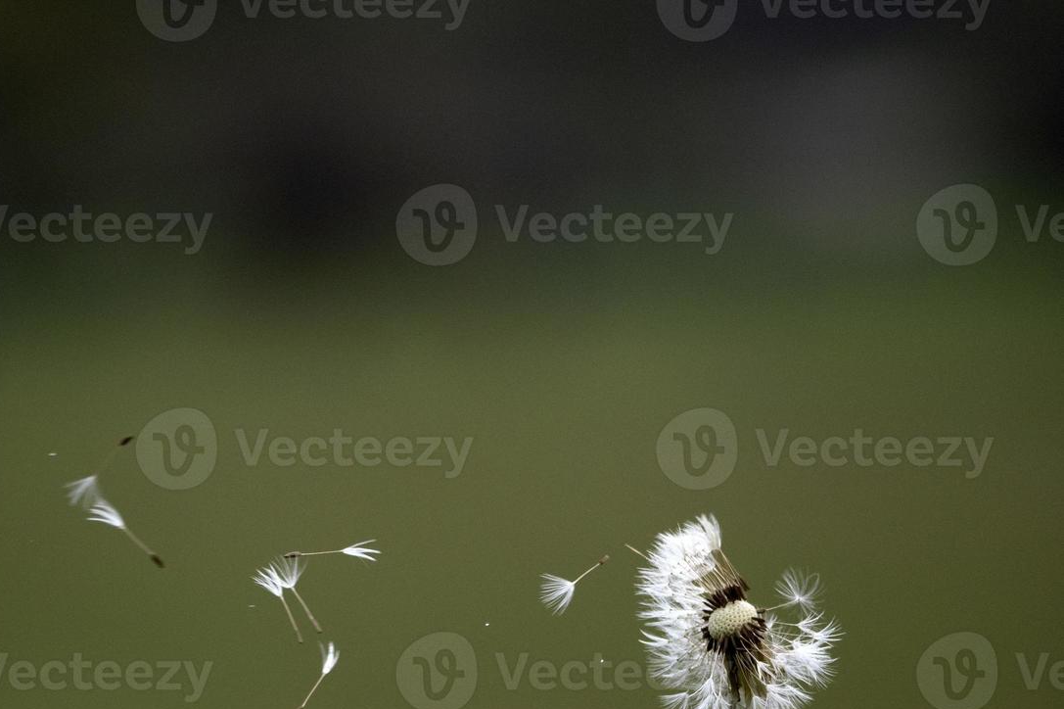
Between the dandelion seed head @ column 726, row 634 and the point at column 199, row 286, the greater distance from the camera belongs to the point at column 199, row 286.
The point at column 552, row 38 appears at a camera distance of 0.341 m.
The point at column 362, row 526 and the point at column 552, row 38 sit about 0.123 m from each other.
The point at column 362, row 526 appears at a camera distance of 0.334 m.
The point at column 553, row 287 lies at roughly 0.340 m from the camera.
